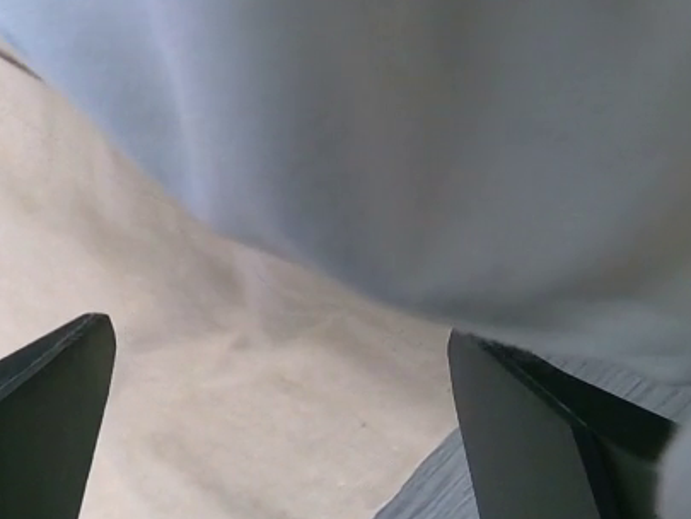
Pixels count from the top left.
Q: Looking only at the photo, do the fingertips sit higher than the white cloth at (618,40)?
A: No.
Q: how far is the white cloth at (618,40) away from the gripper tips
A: 9.2 centimeters.
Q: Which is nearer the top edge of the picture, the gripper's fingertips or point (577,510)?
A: The gripper's fingertips.
